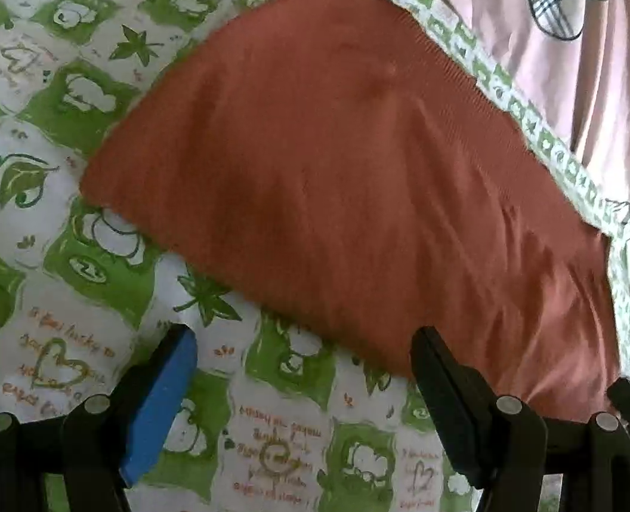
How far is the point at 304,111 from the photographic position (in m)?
0.178

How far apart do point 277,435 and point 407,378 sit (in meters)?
0.074

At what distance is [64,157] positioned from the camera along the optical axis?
11.0 centimetres

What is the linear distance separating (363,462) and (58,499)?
120mm

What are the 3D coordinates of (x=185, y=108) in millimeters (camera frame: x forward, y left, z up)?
(137, 53, 60)

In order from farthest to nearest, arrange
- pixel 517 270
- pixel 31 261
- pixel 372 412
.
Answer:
pixel 517 270 > pixel 372 412 > pixel 31 261

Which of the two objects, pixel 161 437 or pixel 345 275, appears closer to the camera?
pixel 161 437

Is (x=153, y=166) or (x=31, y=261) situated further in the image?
(x=153, y=166)

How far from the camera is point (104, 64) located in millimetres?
131

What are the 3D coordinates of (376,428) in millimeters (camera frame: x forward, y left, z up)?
(151, -28, -78)

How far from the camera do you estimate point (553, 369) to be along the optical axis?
0.226 meters

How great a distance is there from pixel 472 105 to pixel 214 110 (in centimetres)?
25.7

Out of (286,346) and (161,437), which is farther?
(286,346)

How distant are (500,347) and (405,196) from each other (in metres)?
0.113

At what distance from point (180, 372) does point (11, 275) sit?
2.52 inches

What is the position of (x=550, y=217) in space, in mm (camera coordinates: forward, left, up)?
(322, -244, 36)

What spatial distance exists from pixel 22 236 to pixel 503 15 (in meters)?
0.559

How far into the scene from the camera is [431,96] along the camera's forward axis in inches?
10.34

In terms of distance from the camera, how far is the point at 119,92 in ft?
0.435

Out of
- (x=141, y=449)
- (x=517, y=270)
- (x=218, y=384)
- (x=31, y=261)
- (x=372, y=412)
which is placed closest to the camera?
(x=141, y=449)

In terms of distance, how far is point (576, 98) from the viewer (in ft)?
1.453

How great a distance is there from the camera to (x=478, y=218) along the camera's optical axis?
0.791ft

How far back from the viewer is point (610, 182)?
551mm
